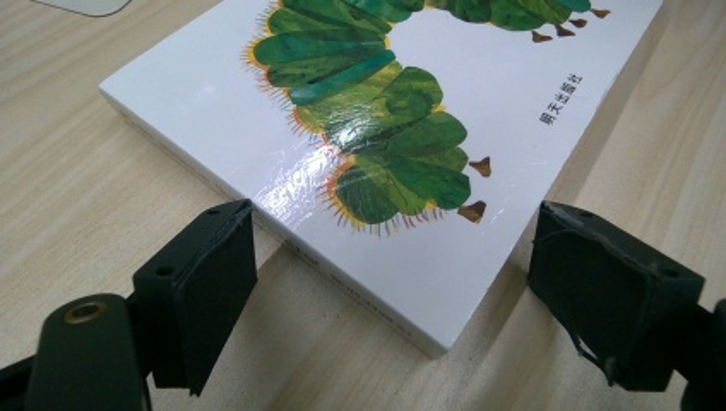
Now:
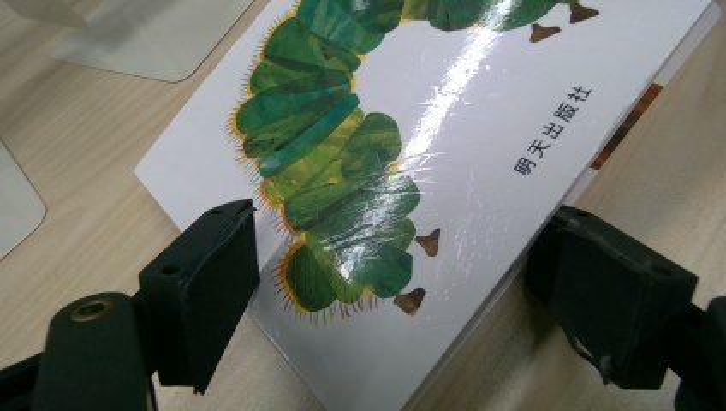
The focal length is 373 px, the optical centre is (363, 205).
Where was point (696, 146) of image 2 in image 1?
[637, 129]
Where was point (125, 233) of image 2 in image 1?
[35, 191]
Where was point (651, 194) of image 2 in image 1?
[608, 167]
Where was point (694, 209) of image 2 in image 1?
[640, 181]
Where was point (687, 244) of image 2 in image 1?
[638, 209]
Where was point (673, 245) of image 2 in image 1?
[628, 210]
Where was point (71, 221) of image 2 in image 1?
out of view
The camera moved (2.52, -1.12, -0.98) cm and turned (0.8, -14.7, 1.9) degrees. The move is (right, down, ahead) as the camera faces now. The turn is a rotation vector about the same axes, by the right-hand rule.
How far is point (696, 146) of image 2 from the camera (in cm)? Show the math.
Same point in image 1: (637, 129)
Lens distortion: small
With the camera's turn undone = (637, 129) rotated by (-0.8, 14.7, -1.9) degrees = (818, 101)
Disparity in x = 818 − 696 = 122 px
Pixels from centre = 818 − 363 = 455 px
Depth = (focal length × move right − pixels from centre × move ahead) ÷ disparity = (373 × 2.52 − 455 × (-0.98)) ÷ 122 = (939.96 − (-445.9)) ÷ 122 = 1385.86 ÷ 122 = 11.4 cm
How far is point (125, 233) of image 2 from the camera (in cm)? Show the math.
Same point in image 1: (35, 191)
Lens distortion: small
With the camera's turn undone = (35, 191) rotated by (-0.8, 14.7, -1.9) degrees = (176, 206)
Disparity in x = 176 − 125 = 51 px
Pixels from centre = 176 − 363 = -187 px
Depth = (focal length × move right − pixels from centre × move ahead) ÷ disparity = (373 × 2.52 − (-187) × (-0.98)) ÷ 51 = (939.96 − 183.26) ÷ 51 = 756.7 ÷ 51 = 14.8 cm
